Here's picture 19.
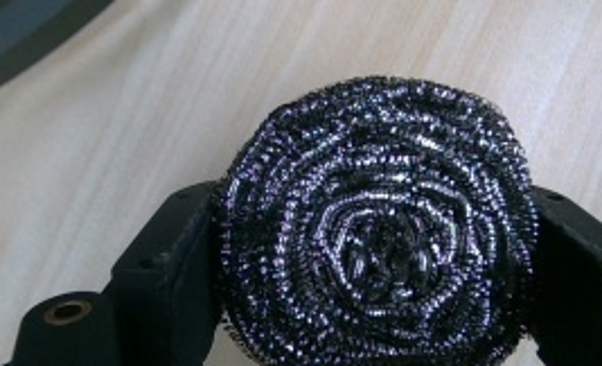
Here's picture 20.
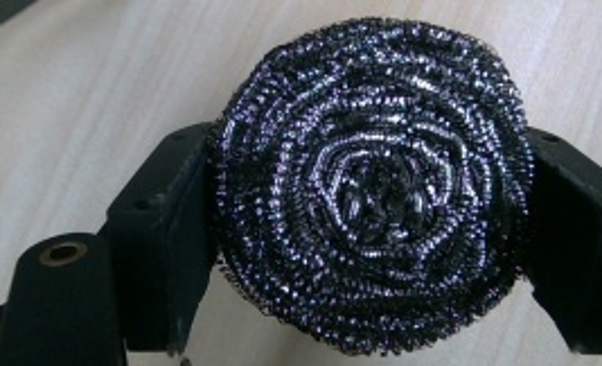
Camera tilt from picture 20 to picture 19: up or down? up
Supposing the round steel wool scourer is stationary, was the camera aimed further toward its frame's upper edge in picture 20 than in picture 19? no
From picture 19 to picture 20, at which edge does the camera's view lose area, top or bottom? top
